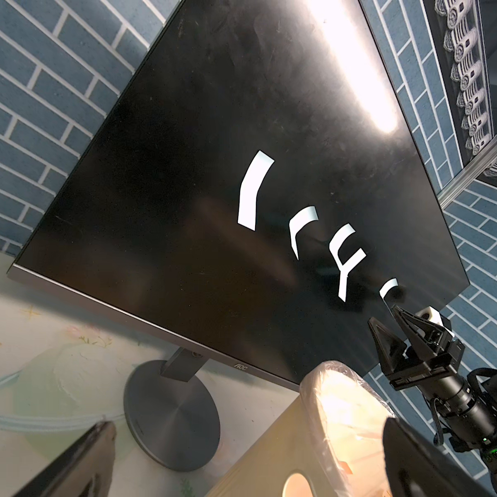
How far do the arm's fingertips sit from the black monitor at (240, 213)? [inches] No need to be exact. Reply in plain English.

The distance from the fingertips to the black monitor at (240, 213) is 9 in.

